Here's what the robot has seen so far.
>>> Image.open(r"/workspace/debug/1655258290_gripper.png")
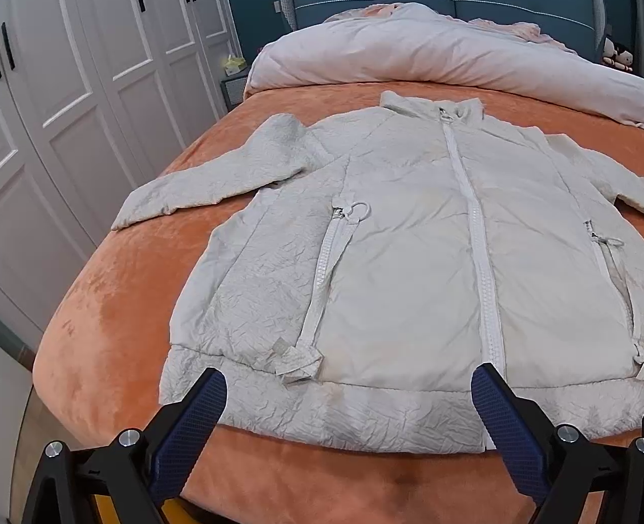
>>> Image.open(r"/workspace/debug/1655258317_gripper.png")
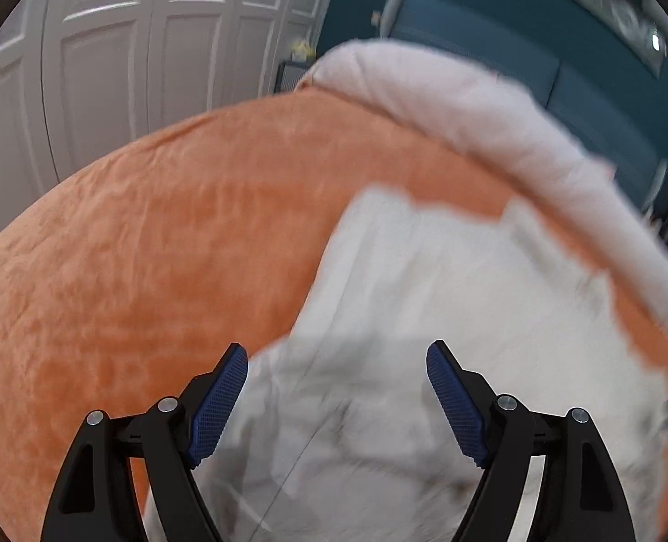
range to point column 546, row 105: 94 centimeters
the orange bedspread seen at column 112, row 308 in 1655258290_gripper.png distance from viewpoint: 35 centimeters
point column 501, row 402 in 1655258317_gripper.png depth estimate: 7 centimeters
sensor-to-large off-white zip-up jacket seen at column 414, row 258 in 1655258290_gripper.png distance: 27 centimeters
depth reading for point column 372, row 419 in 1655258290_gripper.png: 18 centimeters
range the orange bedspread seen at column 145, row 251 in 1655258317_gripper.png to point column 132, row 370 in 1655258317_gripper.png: 10 centimeters
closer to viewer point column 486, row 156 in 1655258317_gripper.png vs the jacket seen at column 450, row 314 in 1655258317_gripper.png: The jacket seen at column 450, row 314 in 1655258317_gripper.png
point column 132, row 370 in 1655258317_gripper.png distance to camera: 12 centimeters
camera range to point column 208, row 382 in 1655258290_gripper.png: 10 centimeters
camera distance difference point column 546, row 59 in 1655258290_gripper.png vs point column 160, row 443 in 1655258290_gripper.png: 54 centimeters
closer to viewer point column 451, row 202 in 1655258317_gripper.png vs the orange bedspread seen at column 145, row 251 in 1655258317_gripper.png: The orange bedspread seen at column 145, row 251 in 1655258317_gripper.png
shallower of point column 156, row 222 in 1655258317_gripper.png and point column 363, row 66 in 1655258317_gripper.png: Point column 156, row 222 in 1655258317_gripper.png
